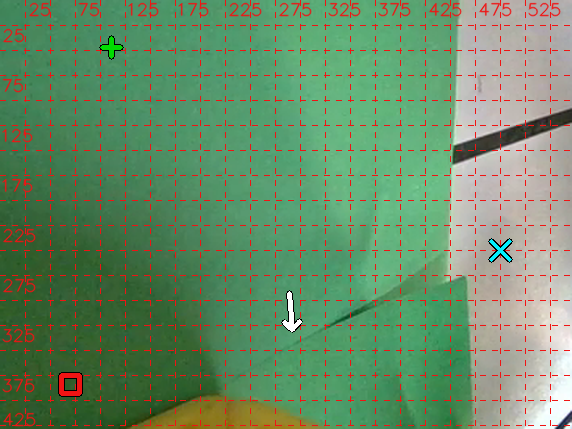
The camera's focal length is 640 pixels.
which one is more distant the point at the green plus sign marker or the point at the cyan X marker The point at the cyan X marker, it's more distant.
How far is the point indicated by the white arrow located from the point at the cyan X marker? Just about 2.9 in.
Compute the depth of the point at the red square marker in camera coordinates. The depth is 3.0 in.
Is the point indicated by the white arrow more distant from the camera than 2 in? Yes
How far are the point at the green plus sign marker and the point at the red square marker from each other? Around 1.6 in, point to point.
